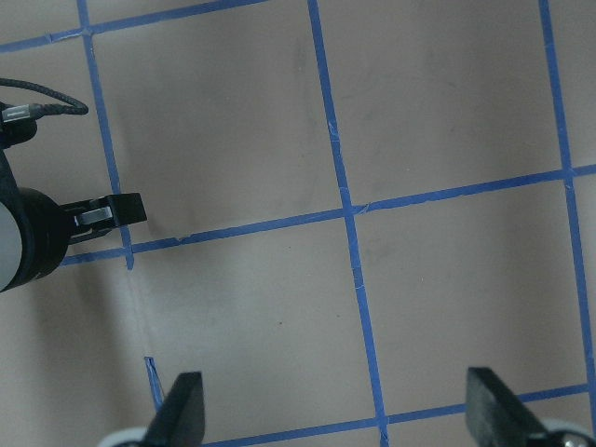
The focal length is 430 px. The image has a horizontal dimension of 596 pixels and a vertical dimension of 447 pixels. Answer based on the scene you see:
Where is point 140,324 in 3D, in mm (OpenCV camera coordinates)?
(-179, 113, 485)

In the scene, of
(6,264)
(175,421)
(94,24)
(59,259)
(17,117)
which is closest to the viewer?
(175,421)

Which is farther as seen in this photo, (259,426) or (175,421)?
(259,426)

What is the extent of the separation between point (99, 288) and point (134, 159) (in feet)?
0.487

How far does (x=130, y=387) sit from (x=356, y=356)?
0.845ft

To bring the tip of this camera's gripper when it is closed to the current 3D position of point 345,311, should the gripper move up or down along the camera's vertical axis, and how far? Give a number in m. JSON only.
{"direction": "down", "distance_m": 0.040}

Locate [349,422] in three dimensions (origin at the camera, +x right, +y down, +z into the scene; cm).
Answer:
(5.6, 22.5, 48.9)

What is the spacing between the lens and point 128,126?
0.467 m

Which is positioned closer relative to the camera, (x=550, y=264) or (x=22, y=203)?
(x=22, y=203)

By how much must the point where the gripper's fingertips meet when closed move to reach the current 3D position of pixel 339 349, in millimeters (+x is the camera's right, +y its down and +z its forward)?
(32, 83, 322)

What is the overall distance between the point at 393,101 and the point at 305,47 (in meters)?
0.109

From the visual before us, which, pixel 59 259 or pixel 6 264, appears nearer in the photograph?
pixel 6 264

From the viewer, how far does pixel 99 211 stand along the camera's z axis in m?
0.364

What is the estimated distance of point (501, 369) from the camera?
1.578 feet

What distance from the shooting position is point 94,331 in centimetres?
48.6

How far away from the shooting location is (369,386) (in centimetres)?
48.6

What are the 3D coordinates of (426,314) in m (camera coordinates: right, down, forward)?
(0.140, 0.100, 0.478)

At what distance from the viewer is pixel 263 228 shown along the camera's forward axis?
473 millimetres

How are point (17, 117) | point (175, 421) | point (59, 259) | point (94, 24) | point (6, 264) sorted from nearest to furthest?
point (175, 421), point (6, 264), point (17, 117), point (59, 259), point (94, 24)

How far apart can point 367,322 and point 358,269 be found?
60 mm

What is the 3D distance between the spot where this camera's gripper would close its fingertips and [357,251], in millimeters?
318

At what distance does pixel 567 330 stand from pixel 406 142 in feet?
0.899

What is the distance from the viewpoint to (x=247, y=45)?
458mm

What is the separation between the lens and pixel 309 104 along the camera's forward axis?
0.462m

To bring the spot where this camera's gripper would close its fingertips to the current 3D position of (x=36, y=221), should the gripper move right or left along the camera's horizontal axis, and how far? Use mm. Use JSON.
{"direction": "left", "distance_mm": 201}

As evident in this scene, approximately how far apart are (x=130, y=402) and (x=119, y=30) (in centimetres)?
41.1

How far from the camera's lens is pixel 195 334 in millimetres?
484
